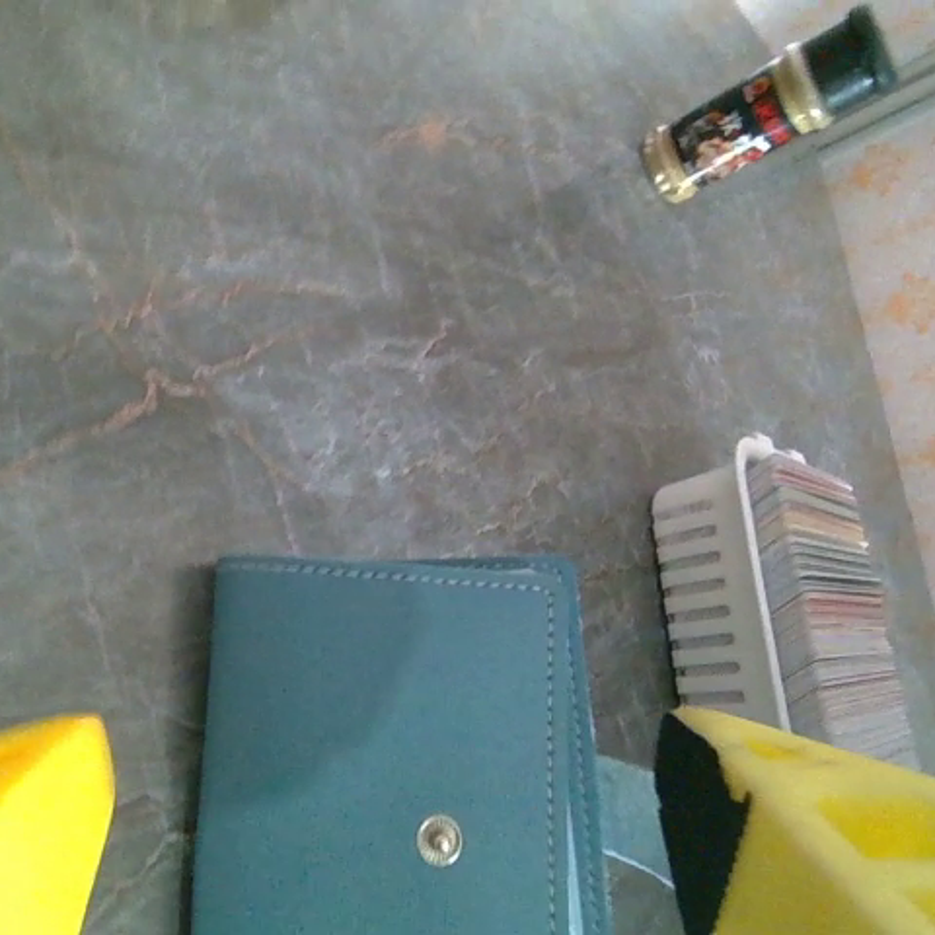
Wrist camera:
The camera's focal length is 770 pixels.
the small dark bottle near (x=824, y=76) left/right of gripper: Right
forward reach from the gripper tips to the card holder near (x=402, y=778): 34 millimetres
fingertip centering move for the card holder near (x=402, y=778): 4 millimetres right, 42 millimetres down
end effector to the small dark bottle near (x=824, y=76) axial: 310 millimetres
